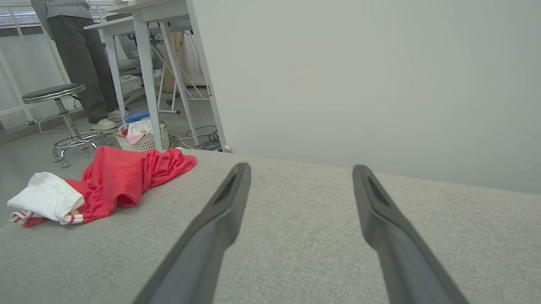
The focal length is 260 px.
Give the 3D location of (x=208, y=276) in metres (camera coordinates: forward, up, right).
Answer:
(0.071, -0.034, -0.017)

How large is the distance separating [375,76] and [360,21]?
12.3 centimetres

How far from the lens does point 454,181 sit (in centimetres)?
56.3

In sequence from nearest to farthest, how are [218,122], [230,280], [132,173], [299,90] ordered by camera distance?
1. [230,280]
2. [132,173]
3. [299,90]
4. [218,122]

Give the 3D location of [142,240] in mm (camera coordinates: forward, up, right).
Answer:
(342, -114, -165)

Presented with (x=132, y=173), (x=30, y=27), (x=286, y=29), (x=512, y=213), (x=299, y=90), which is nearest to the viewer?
(x=512, y=213)

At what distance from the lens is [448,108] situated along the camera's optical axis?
1.669ft

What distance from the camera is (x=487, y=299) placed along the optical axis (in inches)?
7.79

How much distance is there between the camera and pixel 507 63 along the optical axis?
0.423 meters

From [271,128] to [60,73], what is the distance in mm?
2919

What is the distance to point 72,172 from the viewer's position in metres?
1.542

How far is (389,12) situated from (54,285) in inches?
26.89

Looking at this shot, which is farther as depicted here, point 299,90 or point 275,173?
point 299,90

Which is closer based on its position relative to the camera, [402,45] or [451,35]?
[451,35]

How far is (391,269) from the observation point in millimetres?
67

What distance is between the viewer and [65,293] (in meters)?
0.291

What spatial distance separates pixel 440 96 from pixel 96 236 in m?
0.660

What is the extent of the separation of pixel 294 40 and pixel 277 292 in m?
0.563

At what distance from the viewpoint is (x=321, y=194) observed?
0.370 m

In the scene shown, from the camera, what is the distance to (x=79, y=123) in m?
2.570

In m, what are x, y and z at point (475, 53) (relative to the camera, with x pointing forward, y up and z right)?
(0.442, 0.189, 0.391)

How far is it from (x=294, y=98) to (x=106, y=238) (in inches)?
20.33

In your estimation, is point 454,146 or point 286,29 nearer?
point 454,146
